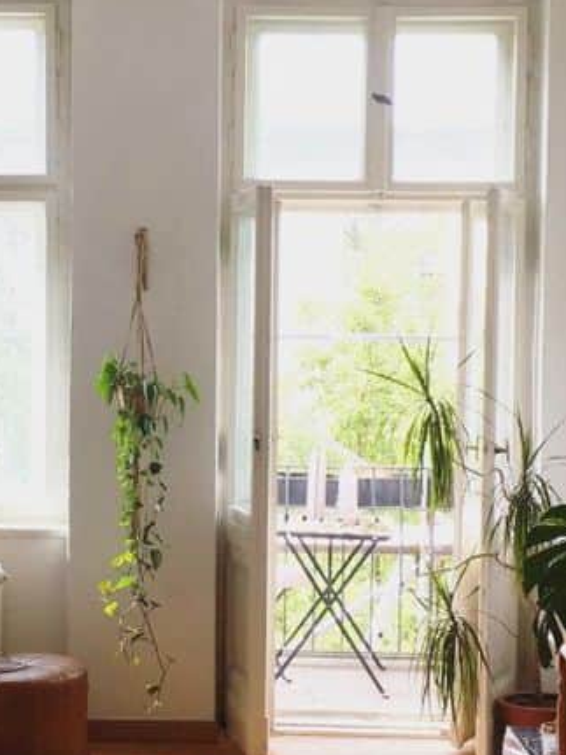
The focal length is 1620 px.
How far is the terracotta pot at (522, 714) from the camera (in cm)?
585.2
